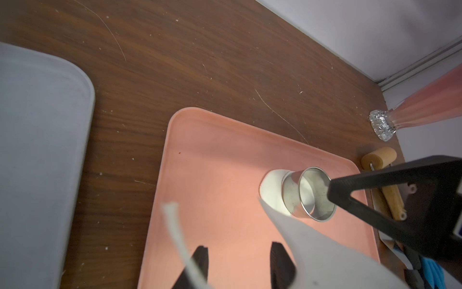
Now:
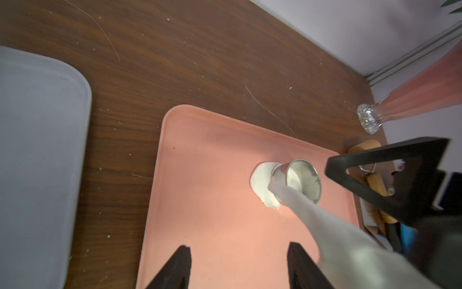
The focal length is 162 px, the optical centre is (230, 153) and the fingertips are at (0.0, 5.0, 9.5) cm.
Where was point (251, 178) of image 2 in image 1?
[260, 187]
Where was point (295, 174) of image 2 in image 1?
[308, 182]
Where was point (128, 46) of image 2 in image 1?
[135, 46]
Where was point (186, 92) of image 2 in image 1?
[194, 95]
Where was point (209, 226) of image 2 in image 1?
[216, 238]
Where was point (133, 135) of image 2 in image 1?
[137, 139]
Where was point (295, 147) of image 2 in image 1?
[307, 153]
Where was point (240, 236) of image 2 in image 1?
[248, 250]
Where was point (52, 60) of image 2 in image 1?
[55, 58]
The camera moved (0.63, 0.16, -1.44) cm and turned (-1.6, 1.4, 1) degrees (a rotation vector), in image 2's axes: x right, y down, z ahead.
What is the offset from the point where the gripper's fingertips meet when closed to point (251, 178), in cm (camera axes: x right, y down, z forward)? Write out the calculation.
Same point in image 1: (260, 187)
Lens distortion: small
Without the rotation = (260, 187) rotated by (1.6, -1.4, -1) degrees = (256, 182)
Parallax in x = 256 - 251 = 5 px, too small to triangulate
Estimated depth ~ 24.6 cm
Right of the camera ~ 3.1 cm
Down from the camera ~ 3.5 cm
From the fingertips = (right, down, depth) - fingertips = (3.1, 3.5, 24.6) - (0.0, 5.0, 9.5) = (3.1, -1.5, 15.1) cm
Between the fingers? no
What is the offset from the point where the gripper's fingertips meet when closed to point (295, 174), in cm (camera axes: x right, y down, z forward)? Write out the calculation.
Same point in image 1: (308, 182)
Lens distortion: small
Without the rotation = (308, 182) rotated by (1.6, -1.4, -1) degrees = (303, 176)
Parallax in x = 303 - 295 = 8 px, too small to triangulate
Estimated depth ~ 28.3 cm
Right of the camera ~ 11.3 cm
Down from the camera ~ 3.3 cm
From the fingertips = (right, down, depth) - fingertips = (11.3, 3.3, 28.3) - (0.0, 5.0, 9.5) = (11.3, -1.7, 18.8) cm
Between the fingers? no
